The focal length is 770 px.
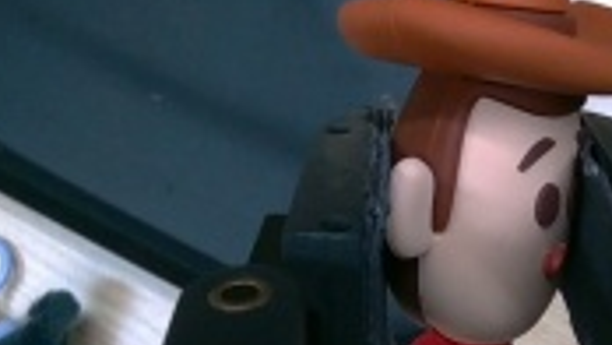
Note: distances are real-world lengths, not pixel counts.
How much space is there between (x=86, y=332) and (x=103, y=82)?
104 mm

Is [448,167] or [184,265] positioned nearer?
[448,167]

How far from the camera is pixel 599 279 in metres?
0.084

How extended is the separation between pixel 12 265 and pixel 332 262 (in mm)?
291

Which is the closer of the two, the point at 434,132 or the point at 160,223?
the point at 434,132

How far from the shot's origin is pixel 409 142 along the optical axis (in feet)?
0.303

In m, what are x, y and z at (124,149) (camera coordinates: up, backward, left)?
(0.010, -0.331, 0.074)

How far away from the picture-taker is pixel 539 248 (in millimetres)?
89

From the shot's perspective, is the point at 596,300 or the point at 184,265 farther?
the point at 184,265

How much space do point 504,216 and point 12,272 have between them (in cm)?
29.3

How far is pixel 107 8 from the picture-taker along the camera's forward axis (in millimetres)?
336

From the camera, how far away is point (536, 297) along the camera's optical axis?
9.1 cm

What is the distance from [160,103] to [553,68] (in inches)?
10.43

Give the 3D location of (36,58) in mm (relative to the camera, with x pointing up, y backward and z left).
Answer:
(49, -341, 112)

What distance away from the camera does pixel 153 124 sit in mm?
330

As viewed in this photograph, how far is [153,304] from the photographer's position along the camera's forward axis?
328 millimetres

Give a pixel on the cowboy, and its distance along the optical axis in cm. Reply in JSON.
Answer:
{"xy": [487, 202], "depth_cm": 8.7}

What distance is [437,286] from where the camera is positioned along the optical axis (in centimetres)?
9.0
